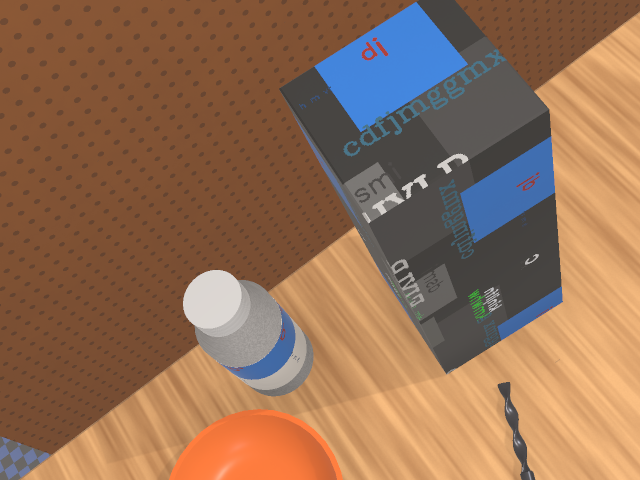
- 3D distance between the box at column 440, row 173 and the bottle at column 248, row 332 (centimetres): 16.3
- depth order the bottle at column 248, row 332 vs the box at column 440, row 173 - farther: bottle
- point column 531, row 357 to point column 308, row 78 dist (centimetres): 22.0
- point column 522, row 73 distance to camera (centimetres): 111.5
